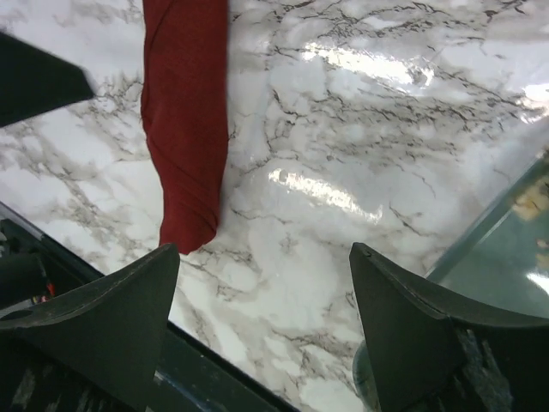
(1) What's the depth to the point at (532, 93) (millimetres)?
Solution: It's roughly 167mm from the lens.
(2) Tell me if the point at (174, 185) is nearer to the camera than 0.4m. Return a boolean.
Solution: true
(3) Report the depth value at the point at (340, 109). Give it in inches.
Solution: It's about 8.5in away.
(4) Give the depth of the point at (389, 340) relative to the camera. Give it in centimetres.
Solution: It's about 10.0cm away.
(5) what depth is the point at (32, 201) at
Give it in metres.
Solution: The point at (32, 201) sits about 0.435m away.
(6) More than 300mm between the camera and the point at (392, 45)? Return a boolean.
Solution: false
